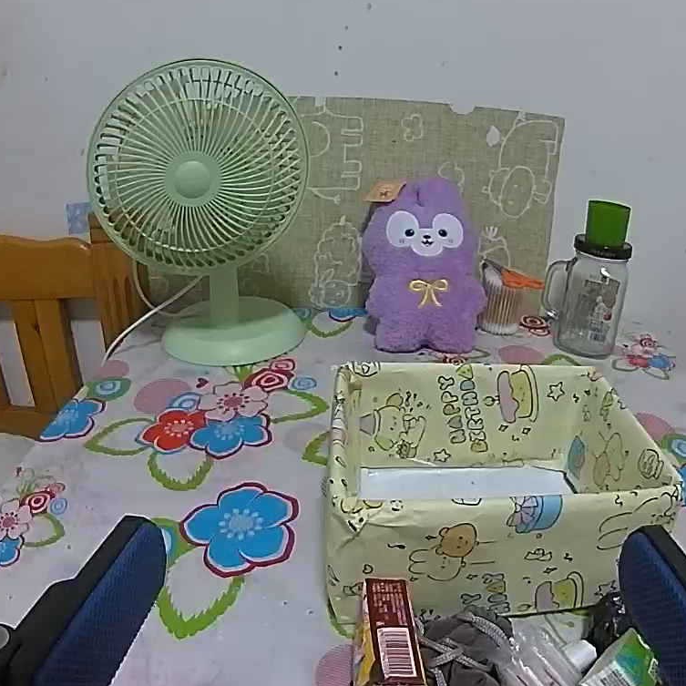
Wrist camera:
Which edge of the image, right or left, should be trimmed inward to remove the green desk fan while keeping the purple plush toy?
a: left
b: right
a: left
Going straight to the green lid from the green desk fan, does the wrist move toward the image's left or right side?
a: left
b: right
b: right
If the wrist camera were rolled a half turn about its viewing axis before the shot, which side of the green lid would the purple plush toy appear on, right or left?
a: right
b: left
a: right
